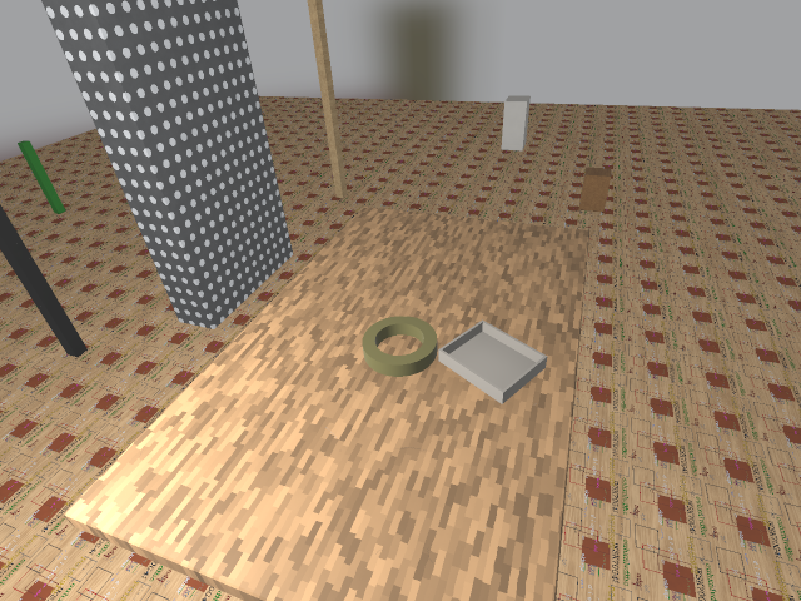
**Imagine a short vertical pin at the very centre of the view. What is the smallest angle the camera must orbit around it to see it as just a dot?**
About 54°.

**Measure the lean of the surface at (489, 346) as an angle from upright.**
About 90°.

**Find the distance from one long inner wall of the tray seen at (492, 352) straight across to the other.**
About 93 mm.

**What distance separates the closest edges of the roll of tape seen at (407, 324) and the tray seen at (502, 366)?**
About 7 mm.

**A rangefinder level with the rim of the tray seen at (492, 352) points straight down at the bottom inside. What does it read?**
About 19 mm.

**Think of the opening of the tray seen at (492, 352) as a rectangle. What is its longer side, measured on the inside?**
About 114 mm.

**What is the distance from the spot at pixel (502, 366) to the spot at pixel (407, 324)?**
About 163 mm.

